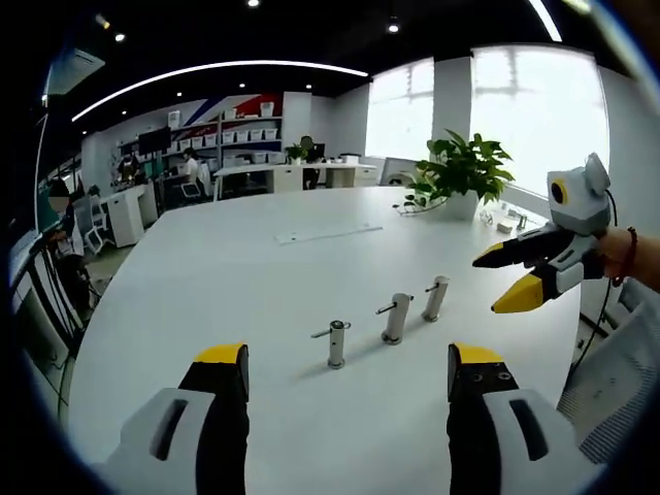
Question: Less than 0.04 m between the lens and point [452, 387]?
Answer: no

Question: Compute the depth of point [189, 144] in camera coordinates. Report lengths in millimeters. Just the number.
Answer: 3632

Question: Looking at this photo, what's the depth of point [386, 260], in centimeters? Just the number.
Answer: 44.1

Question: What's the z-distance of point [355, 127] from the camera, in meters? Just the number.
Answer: 4.421

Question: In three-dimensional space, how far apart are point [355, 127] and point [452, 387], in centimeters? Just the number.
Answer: 522.7

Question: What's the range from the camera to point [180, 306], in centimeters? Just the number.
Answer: 26.2

